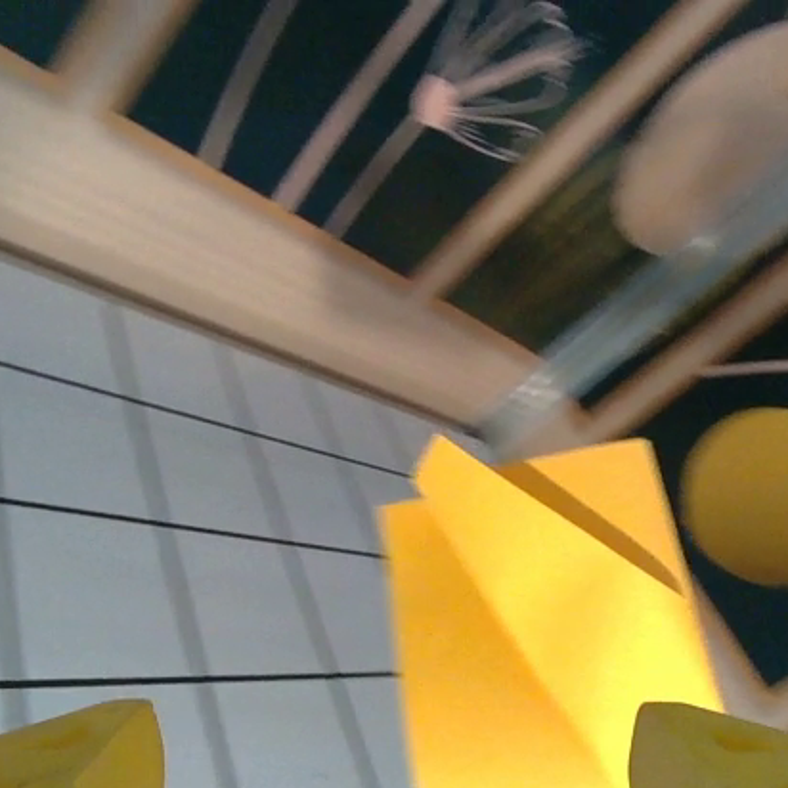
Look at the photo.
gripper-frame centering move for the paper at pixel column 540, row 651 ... 45 mm right, then 79 mm down.
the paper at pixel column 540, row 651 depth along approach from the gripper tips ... 110 mm.
